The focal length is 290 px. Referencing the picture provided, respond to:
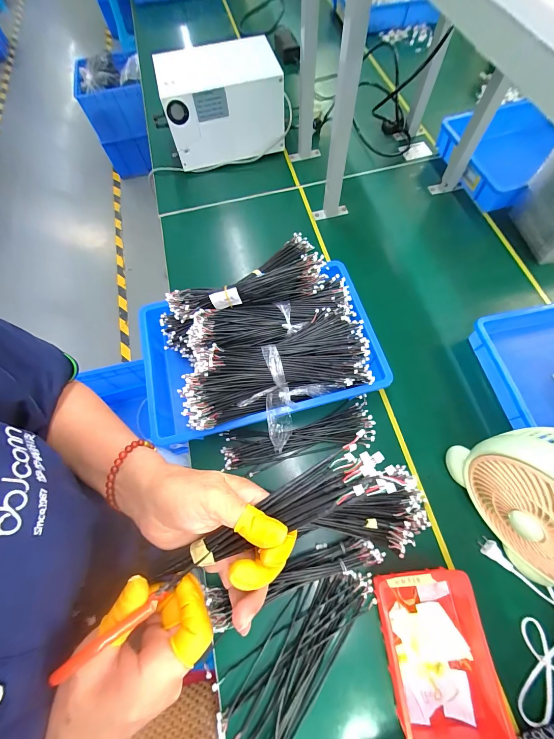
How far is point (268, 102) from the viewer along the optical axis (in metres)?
0.72

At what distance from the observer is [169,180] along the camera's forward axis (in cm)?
89.1

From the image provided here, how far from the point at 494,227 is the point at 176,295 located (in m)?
0.78

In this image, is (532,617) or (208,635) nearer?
(208,635)

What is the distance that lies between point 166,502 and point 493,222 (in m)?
0.94

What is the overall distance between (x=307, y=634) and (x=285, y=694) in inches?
3.10

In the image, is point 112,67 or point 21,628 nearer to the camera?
point 21,628

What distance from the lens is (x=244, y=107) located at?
725 mm

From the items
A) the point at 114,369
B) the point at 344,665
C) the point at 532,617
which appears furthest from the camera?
the point at 114,369

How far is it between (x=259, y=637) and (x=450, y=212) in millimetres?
990

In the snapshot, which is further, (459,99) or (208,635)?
(459,99)

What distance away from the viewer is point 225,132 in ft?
2.51

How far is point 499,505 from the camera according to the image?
0.42 m

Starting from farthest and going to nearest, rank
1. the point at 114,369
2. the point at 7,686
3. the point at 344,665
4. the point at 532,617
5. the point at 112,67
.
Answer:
the point at 112,67, the point at 114,369, the point at 344,665, the point at 532,617, the point at 7,686

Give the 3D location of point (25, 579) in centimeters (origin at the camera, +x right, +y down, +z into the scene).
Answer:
(-14.3, 12.0, 16.7)

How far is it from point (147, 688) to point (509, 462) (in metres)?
0.44

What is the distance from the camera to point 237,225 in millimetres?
857

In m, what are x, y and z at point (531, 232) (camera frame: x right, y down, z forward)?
(0.593, -0.320, 0.684)

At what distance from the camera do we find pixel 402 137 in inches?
34.25

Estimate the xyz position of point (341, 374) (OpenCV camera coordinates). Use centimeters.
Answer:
(11.1, 0.8, 50.3)

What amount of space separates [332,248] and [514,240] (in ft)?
1.44

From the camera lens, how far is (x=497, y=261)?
69.8cm

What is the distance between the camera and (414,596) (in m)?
0.46
